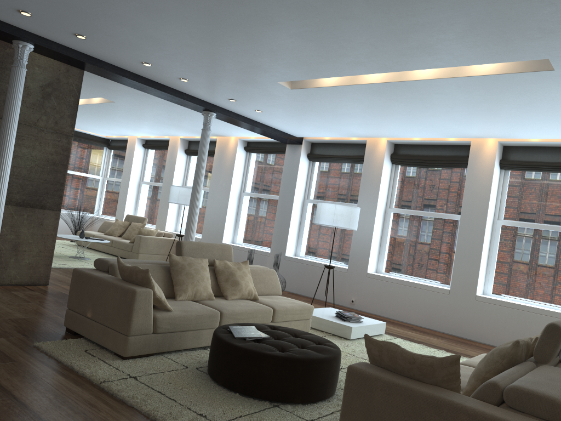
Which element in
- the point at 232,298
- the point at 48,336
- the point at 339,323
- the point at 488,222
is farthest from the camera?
the point at 488,222

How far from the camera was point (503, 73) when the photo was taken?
15.1ft

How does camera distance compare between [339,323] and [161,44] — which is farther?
[339,323]

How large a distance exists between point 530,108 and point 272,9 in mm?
3299

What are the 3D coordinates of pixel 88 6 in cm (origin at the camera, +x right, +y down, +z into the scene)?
(-178, -189, 450)

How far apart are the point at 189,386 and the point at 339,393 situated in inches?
47.0

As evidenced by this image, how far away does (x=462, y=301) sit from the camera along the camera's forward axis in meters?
7.35

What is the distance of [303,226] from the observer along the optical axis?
384 inches

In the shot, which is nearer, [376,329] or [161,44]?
[161,44]

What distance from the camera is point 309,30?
14.0 ft

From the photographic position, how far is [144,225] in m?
11.1

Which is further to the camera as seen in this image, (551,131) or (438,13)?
(551,131)

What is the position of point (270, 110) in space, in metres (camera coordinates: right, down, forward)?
(-0.15, -1.55, 7.55)

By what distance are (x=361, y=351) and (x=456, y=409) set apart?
128 inches

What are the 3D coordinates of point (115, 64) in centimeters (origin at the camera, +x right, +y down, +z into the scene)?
(-215, -190, 631)

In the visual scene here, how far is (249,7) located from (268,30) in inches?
17.5

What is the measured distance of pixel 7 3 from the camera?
4732 mm

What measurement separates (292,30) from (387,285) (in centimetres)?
505

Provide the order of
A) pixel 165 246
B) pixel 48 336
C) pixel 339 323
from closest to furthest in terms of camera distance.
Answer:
1. pixel 48 336
2. pixel 339 323
3. pixel 165 246

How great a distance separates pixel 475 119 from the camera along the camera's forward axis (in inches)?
247

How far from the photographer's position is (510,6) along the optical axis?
3350mm

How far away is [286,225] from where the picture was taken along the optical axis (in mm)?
9620

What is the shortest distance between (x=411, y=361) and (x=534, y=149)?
19.5 feet
